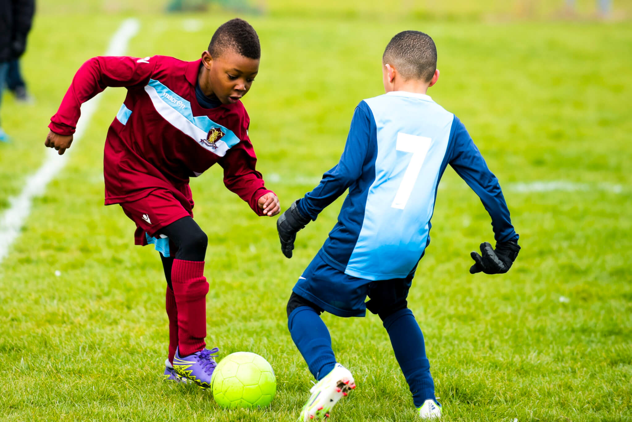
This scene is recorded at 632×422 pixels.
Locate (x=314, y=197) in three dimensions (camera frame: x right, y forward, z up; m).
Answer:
(-0.01, 5.89, 0.06)

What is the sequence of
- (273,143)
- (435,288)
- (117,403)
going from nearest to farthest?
1. (117,403)
2. (435,288)
3. (273,143)

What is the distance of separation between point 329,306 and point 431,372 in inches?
71.3

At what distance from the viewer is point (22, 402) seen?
6.28 metres

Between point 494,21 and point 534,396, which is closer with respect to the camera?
point 534,396

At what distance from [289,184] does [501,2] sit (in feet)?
115

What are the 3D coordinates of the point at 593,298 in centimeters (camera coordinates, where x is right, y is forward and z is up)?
(235, 1070, -74)

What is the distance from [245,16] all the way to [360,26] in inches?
228

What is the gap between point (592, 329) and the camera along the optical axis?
9.37 metres

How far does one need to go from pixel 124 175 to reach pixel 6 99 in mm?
16623

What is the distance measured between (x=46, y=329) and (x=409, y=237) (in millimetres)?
3283

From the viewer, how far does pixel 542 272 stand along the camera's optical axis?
11937 millimetres

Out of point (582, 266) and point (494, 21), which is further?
point (494, 21)

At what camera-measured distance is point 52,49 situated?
2973cm

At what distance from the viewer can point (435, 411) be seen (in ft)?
20.8

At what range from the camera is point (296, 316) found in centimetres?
620

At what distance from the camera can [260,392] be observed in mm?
6375

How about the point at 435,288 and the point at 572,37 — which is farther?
the point at 572,37

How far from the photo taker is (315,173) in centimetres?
1800

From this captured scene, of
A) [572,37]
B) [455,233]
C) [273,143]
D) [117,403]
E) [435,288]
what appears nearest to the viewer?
[117,403]

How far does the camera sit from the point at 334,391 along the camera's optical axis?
5.44 meters

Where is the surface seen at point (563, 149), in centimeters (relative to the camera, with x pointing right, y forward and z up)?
(418, 2136, 104)

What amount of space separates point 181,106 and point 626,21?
39.8 metres
